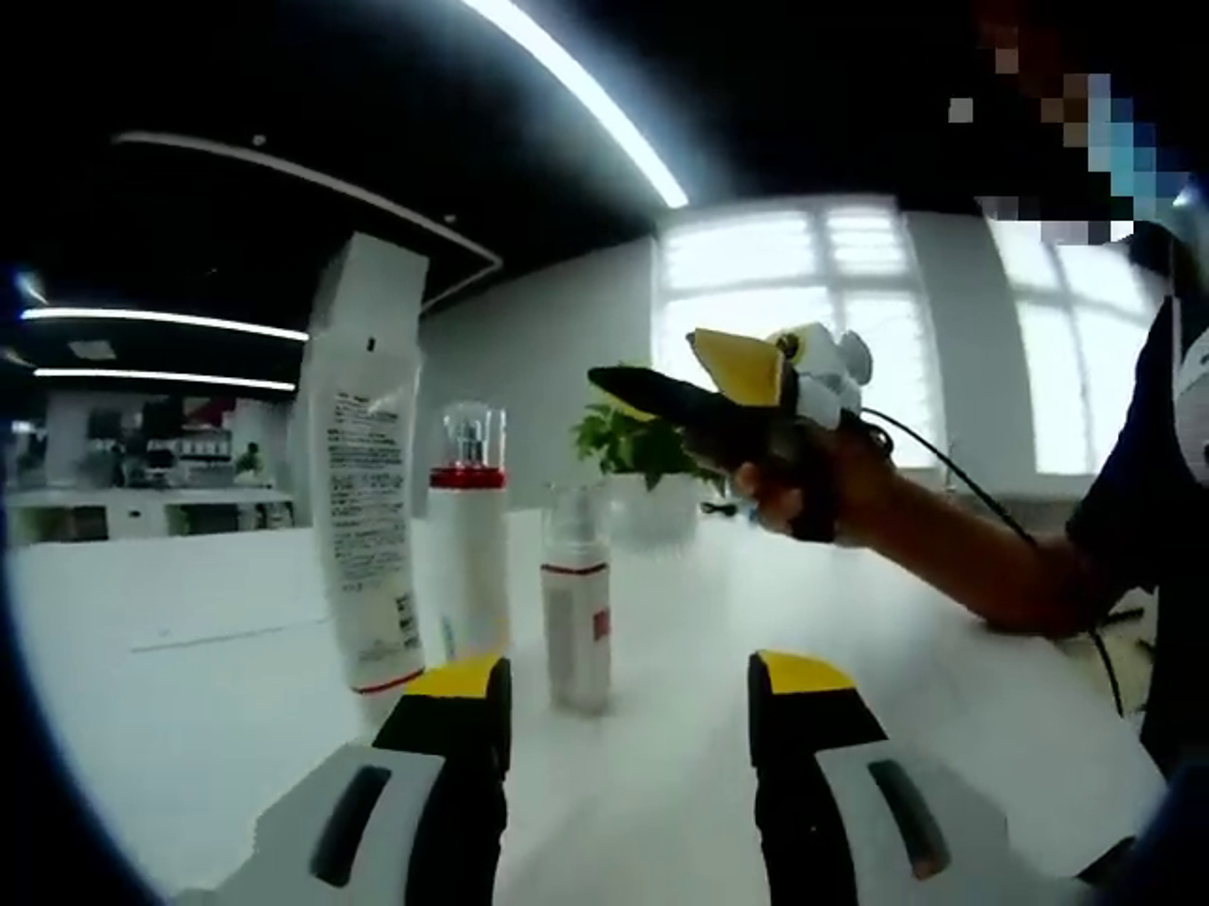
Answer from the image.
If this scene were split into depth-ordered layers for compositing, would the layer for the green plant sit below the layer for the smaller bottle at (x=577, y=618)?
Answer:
Yes
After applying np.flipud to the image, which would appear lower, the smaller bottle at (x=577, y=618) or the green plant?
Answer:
The green plant
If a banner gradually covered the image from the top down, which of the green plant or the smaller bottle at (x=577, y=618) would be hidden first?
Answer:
The green plant
